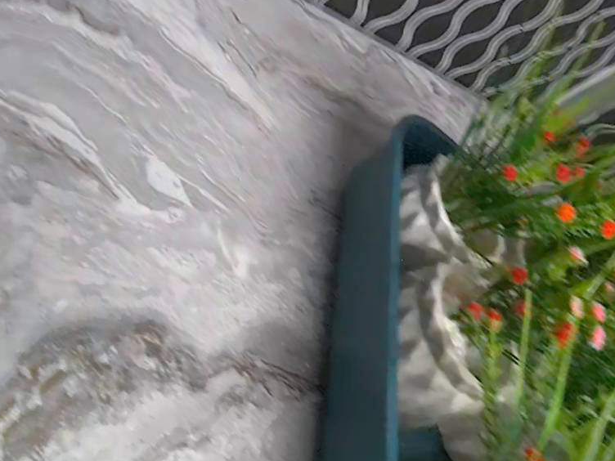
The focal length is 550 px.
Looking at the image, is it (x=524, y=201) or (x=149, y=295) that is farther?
(x=524, y=201)

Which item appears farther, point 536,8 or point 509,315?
point 536,8

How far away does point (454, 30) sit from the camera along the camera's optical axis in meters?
0.678

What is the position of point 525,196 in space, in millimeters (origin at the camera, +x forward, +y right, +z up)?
(364, 138, 21)

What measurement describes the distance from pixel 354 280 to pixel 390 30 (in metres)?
0.387

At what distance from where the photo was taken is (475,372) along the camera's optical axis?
0.321 meters

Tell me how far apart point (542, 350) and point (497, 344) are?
0.041 meters

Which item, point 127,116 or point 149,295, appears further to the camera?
point 127,116

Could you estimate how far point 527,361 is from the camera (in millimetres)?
327

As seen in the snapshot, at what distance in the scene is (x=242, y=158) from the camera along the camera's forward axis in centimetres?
38.9

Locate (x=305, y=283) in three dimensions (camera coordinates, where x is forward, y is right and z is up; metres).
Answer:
(0.389, -0.003, -0.034)

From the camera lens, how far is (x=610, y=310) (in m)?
0.331

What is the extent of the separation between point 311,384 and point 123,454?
0.136 meters

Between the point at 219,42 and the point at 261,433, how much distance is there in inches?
10.53

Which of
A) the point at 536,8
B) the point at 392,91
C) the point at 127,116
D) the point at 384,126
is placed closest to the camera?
the point at 127,116

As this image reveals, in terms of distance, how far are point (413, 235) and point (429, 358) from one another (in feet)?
0.293

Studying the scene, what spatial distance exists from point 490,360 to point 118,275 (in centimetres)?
20.2

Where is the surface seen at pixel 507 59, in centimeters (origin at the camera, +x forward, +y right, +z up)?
(74.9, 26.0, 21.3)

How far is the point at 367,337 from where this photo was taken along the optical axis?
32.5 cm

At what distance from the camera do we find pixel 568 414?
298mm

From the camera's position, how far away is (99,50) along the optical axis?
0.331m

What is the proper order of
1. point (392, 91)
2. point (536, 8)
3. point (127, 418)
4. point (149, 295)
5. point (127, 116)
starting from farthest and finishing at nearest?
point (536, 8), point (392, 91), point (127, 116), point (149, 295), point (127, 418)

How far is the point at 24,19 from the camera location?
300 millimetres
